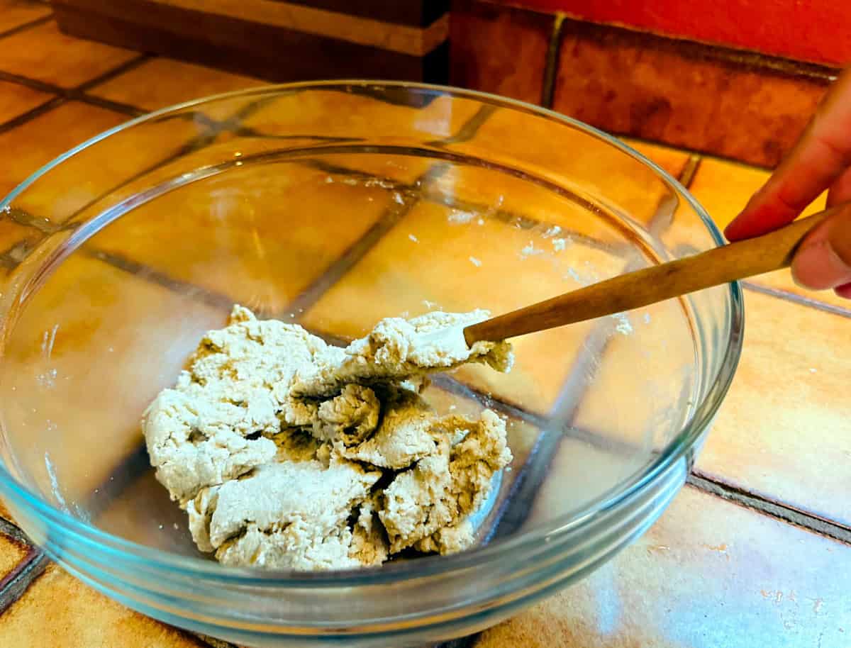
> Determine whether the ceramic tile at (469, 283) is narrower than 300 mm. (Y/N)
Y
> Estimate the actual length of the flour-dusted dough at (323, 444). A rough figure will do.
142 mm
> From where the camera stands, is the ceramic tile at (469, 283) or the spatula at (652, 283) closer?
the spatula
> Compute the norm of the vector from the ceramic tile at (469, 283) to the flour-dusted dough at (323, 444). A rough figure will do.
128 mm
